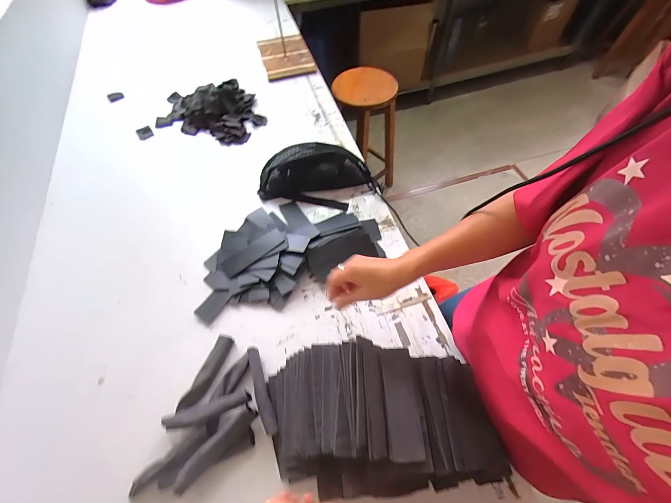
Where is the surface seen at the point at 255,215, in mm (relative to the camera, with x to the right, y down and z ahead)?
(-202, -92, 762)

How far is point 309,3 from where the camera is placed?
1.452 m

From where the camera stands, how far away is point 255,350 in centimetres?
57.3

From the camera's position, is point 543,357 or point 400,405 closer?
point 543,357

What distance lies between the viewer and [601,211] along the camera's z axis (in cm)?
24.2

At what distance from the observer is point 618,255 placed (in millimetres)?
221

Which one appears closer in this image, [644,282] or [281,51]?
[644,282]

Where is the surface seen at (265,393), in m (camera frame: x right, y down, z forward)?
(-0.123, 0.252, 0.529)

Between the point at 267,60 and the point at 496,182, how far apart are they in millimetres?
1406

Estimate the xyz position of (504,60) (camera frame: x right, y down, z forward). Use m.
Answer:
(1.235, -1.403, 2.196)

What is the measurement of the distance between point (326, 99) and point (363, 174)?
0.394 meters

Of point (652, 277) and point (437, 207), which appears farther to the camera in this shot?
point (437, 207)

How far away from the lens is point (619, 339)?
0.214 metres

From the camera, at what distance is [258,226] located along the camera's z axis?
2.381ft

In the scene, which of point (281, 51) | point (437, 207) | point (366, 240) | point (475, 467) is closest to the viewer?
point (475, 467)

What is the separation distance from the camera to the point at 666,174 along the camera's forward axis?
20.4cm

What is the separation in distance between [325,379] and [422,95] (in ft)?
7.253

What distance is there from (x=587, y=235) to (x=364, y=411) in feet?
1.136

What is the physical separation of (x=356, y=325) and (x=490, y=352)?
10.97 inches

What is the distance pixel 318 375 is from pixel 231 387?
176 millimetres

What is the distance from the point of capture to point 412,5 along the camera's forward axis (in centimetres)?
164.3

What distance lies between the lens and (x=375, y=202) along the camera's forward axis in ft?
2.565

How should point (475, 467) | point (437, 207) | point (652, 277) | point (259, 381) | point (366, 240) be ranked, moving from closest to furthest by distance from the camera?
point (652, 277), point (475, 467), point (259, 381), point (366, 240), point (437, 207)
